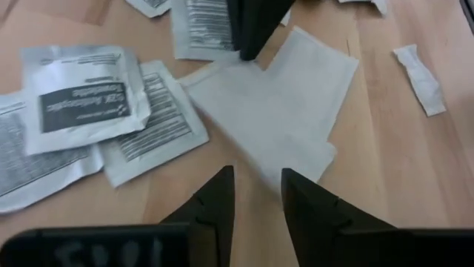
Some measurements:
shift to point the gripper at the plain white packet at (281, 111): Right 2 centimeters; up 2 centimeters
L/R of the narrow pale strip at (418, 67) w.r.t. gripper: Right
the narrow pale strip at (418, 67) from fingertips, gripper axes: Right 13 centimeters; up 4 centimeters; forward 10 centimeters
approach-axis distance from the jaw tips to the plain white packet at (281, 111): 4 centimeters
